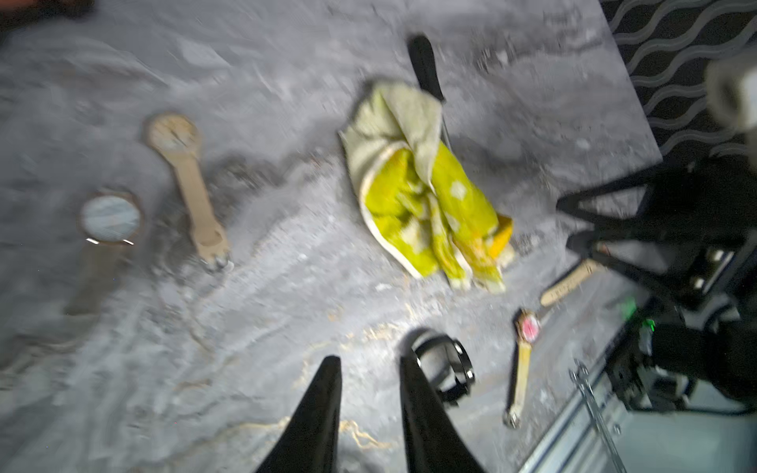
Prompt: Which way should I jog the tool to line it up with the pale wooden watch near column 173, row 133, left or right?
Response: left

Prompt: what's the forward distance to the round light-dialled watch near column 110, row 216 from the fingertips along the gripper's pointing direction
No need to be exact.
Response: 11 cm

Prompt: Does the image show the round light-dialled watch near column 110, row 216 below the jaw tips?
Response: no

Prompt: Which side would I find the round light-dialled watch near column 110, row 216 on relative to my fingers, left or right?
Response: left

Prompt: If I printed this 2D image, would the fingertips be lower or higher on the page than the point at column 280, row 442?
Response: higher

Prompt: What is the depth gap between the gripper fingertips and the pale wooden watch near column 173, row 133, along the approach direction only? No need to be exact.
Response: 16 cm

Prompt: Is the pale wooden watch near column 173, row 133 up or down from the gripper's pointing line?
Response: up

